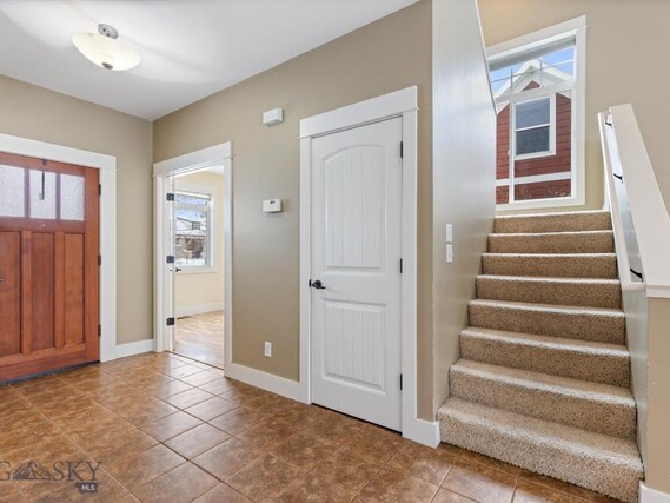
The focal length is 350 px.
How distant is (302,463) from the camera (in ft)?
6.44

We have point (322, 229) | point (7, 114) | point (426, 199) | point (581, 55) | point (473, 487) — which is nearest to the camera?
point (473, 487)

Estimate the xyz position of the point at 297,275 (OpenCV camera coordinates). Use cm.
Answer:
(-31, 19, 284)

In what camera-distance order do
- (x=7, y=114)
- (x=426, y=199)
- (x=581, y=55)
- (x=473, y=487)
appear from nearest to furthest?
1. (x=473, y=487)
2. (x=426, y=199)
3. (x=7, y=114)
4. (x=581, y=55)

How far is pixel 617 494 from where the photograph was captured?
64.8 inches

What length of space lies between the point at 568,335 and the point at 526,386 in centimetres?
59

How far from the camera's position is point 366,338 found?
2.45 m

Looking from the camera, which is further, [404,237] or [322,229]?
[322,229]

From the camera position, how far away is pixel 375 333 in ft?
7.90

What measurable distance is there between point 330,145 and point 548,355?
2055 millimetres

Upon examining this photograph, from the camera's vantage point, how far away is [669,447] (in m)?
1.49

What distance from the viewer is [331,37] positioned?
8.52 feet

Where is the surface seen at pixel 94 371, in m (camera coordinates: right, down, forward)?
(-2.39, 1.20, 3.48)

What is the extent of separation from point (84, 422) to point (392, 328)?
223 cm

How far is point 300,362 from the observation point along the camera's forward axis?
2776 millimetres

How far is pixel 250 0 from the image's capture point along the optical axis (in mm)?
2224

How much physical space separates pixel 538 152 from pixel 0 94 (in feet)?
19.5

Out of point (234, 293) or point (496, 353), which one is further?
point (234, 293)

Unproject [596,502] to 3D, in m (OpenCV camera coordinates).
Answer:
(1.23, 1.18, 1.63)

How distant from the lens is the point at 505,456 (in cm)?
193

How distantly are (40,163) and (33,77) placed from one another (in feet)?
2.50

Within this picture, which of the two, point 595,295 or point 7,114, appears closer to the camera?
point 595,295

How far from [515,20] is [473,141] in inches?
108
